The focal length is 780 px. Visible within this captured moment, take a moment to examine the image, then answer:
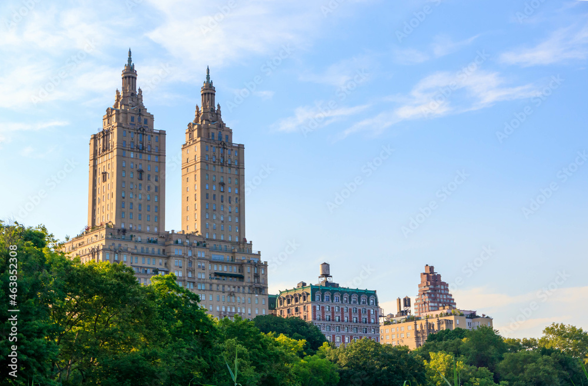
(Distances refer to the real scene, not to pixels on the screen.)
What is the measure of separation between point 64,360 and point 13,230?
466 inches

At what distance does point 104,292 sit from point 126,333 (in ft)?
12.9

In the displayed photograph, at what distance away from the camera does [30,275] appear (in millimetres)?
56219

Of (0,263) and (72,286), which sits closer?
(0,263)

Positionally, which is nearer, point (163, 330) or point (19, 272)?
point (19, 272)

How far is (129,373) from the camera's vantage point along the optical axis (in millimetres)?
63156

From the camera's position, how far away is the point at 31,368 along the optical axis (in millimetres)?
51312

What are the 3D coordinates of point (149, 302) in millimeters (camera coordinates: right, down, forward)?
(-12483, 9432, 67188)

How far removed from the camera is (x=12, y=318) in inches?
2005

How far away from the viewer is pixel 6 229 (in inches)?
2382

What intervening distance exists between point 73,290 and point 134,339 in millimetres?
6565

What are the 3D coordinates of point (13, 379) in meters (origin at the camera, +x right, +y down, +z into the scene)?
(-18.21, 12.13, 50.50)

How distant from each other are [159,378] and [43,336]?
1317 centimetres

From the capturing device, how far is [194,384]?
7150 cm

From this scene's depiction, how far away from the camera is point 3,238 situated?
5812 cm

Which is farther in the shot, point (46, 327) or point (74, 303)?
point (74, 303)

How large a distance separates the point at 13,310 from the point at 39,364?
13.2ft

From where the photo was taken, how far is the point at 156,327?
224ft

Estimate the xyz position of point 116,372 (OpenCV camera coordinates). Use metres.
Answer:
(-14.54, 14.68, 63.50)

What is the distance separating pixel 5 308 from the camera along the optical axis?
51.8m

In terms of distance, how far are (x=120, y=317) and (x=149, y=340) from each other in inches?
138
